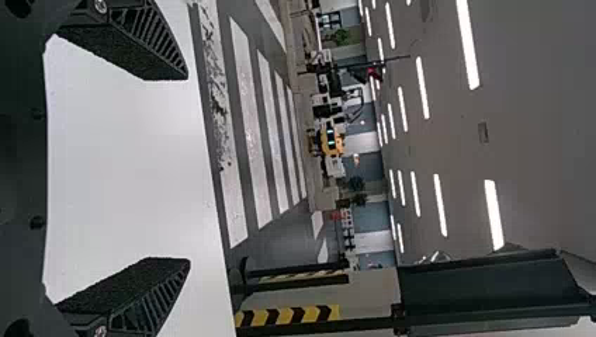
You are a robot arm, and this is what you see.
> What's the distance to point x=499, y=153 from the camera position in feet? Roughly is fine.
From the lens, point x=499, y=153 is about 11ft away.
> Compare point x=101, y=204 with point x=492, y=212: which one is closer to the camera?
Weighing point x=101, y=204 against point x=492, y=212 for camera distance, the nearer is point x=101, y=204.
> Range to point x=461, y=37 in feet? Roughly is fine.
In this image, the depth of point x=461, y=37 is roughly 13ft.
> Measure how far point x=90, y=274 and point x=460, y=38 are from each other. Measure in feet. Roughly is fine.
The direct distance between point x=90, y=274 and point x=460, y=38 works out to 16ft.
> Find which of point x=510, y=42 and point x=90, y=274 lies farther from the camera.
Of point x=510, y=42 and point x=90, y=274, the more remote from the camera is point x=510, y=42.
